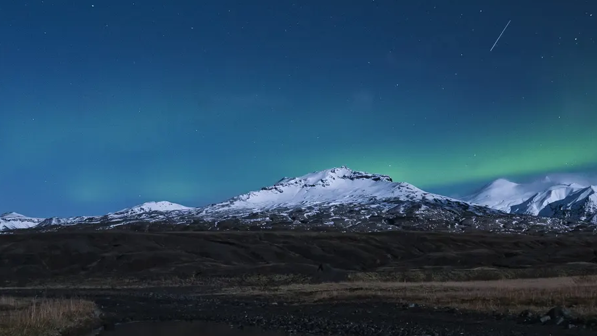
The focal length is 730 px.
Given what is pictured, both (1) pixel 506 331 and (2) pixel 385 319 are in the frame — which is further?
(2) pixel 385 319

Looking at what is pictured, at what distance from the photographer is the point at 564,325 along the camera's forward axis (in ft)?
112

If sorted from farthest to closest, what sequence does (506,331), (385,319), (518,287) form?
(518,287) → (385,319) → (506,331)

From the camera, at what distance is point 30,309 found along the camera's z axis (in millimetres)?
45309

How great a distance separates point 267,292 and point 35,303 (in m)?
27.9

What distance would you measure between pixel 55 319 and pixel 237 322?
11766mm

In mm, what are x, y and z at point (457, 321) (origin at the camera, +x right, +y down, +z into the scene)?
(9102, 8791, 40644)

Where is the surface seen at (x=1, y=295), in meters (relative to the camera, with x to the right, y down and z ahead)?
(-27.78, 12.28, 74.87)

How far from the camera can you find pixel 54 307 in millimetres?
47813

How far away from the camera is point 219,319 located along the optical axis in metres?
50.8

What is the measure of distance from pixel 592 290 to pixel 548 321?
14035 mm

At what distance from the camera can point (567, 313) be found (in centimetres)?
3542

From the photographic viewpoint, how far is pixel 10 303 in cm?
5376

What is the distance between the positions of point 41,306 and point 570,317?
32747 millimetres

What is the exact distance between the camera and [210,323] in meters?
49.0

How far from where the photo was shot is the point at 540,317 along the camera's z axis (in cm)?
3648

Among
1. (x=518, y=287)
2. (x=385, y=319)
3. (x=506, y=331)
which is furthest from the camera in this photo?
(x=518, y=287)

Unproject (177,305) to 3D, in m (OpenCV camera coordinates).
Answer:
(-10.24, 12.01, 65.69)

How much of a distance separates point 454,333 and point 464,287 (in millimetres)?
29986

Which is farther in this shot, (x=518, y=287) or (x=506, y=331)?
(x=518, y=287)

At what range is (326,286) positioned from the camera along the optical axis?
77.5m

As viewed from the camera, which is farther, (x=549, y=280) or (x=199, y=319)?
(x=549, y=280)

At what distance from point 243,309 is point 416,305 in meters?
15.5
